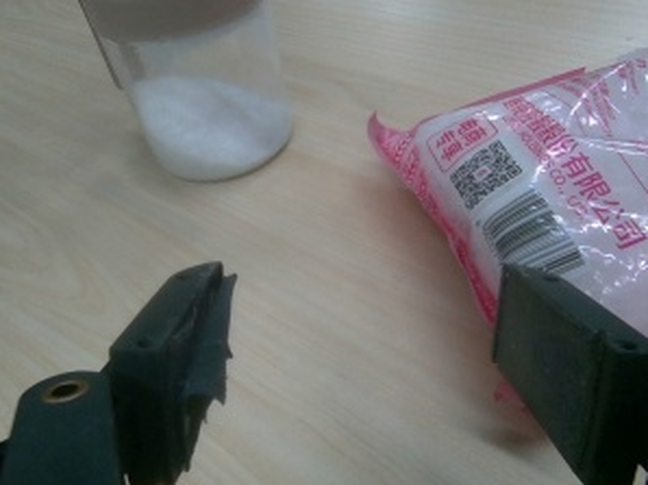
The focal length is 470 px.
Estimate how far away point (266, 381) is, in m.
0.166
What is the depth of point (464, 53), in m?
0.308
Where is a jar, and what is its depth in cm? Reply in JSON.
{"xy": [198, 98], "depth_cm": 21.2}
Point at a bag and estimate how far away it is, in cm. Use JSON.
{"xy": [607, 185], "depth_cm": 13.5}
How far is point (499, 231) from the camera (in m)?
0.146
